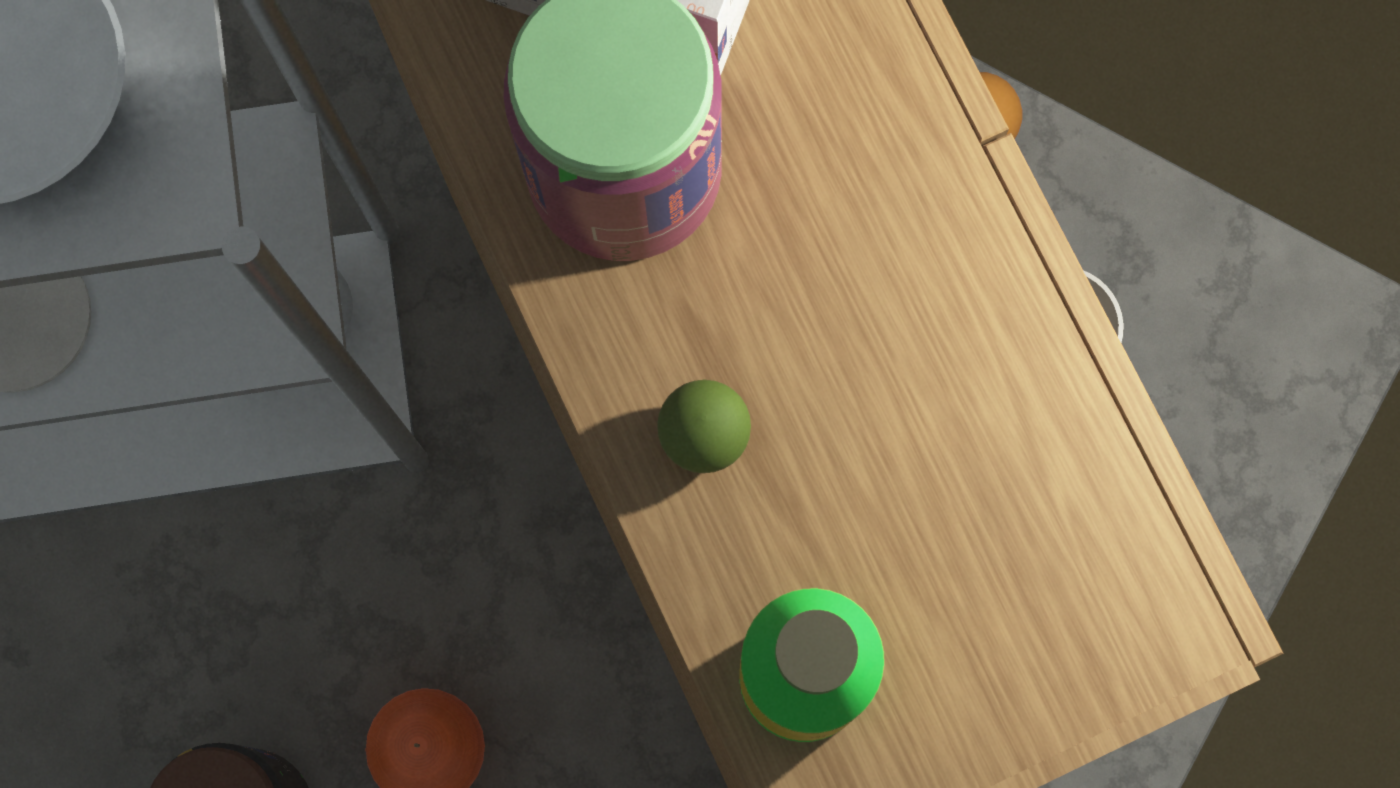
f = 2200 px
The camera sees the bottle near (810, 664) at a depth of 0.799 metres.
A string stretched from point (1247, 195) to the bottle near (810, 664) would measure 1.853 metres.
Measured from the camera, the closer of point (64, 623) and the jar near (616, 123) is the jar near (616, 123).
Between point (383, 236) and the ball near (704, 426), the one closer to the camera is the ball near (704, 426).
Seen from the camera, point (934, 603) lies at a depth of 0.941 metres.
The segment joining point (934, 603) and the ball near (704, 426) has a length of 0.127 metres.
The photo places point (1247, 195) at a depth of 2.526 metres.
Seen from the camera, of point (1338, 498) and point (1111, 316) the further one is point (1338, 498).
